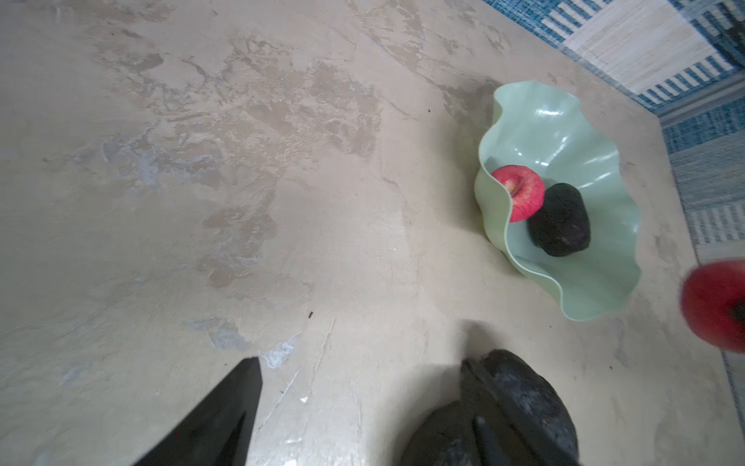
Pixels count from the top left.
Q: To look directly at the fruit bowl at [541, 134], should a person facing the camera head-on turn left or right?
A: left
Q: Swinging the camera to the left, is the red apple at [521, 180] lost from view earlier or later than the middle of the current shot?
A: earlier
